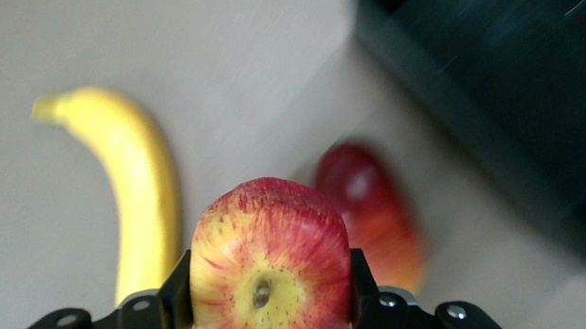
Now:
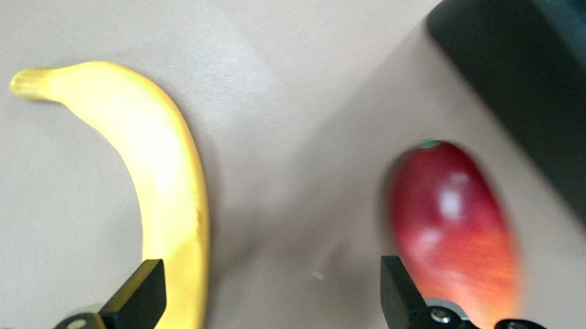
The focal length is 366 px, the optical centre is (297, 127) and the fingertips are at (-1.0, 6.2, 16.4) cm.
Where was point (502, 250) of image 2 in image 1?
[397, 227]
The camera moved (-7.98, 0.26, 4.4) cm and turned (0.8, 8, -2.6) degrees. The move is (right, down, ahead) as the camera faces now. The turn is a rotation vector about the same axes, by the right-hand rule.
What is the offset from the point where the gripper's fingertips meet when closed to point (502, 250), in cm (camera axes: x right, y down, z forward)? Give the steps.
Match in image 1: (397, 227)
Lens distortion: small
Without the rotation = (397, 227) rotated by (-0.8, -8, 2.6) degrees = (339, 233)
Disparity in x = 339 - 502 = -163 px
Pixels from centre = 339 - 297 = 42 px
Depth = (focal length * move right - pixels from centre * move ahead) / disparity = (366 * (-7.98) - 42 * 4.4) / (-163) = (-2920.68 - 184.8) / (-163) = -3105.48 / (-163) = 19.1 cm
Right of the camera = (x - centre x) * depth / focal length = (502 - 297) * 19.1 / 366 = 10.7 cm
Down from the camera = (y - centre y) * depth / focal length = (250 - 127) * 19.1 / 366 = 6.4 cm
From the fingertips = (right, down, depth) - fingertips = (10.7, 6.4, 19.1) - (-1.0, 6.2, 16.4) = (11.7, 0.2, 2.7) cm
Between the fingers? no
